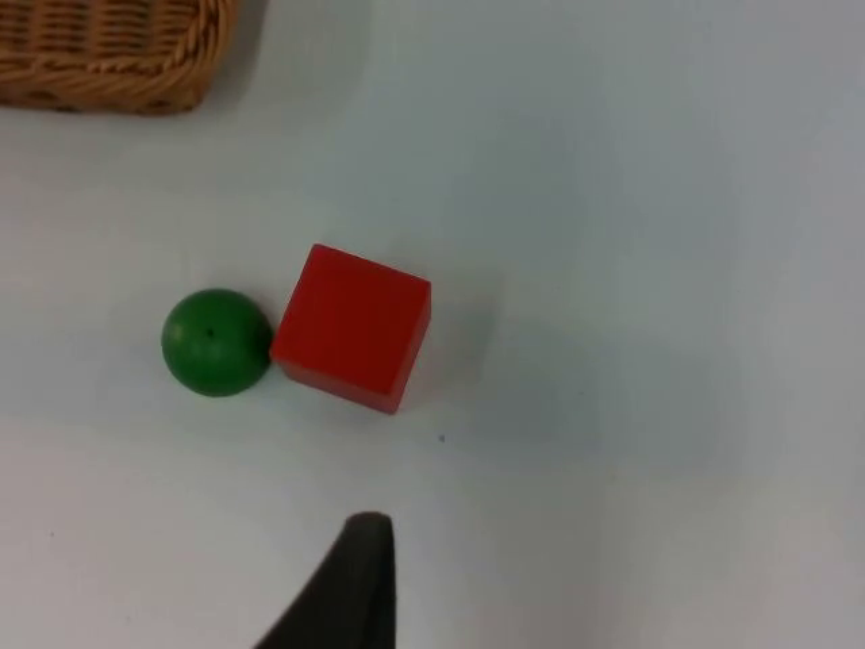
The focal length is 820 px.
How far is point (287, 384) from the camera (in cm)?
36.1
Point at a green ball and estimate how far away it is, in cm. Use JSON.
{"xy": [218, 337], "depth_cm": 32.3}
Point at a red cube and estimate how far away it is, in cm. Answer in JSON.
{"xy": [356, 318], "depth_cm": 31.8}
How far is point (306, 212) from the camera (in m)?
0.38
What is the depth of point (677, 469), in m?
0.35
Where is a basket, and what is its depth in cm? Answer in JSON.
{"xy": [154, 39], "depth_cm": 38.7}
